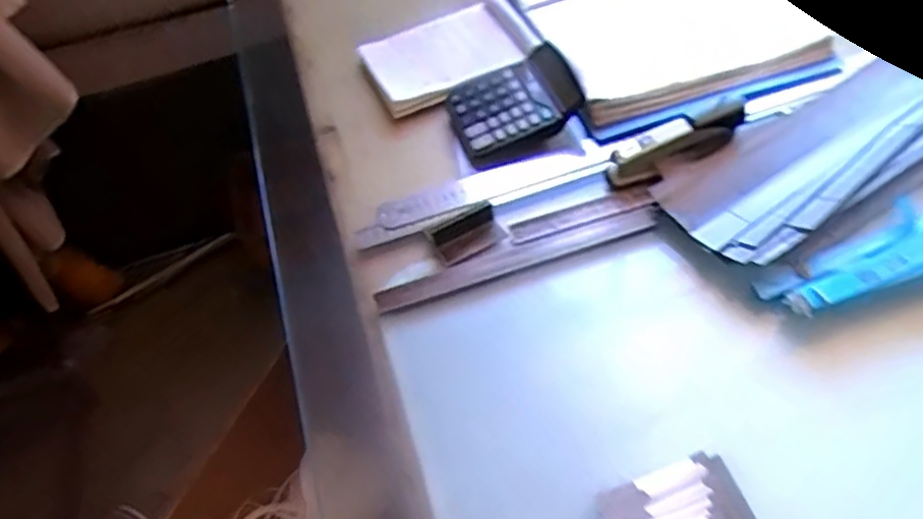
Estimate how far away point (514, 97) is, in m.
0.765
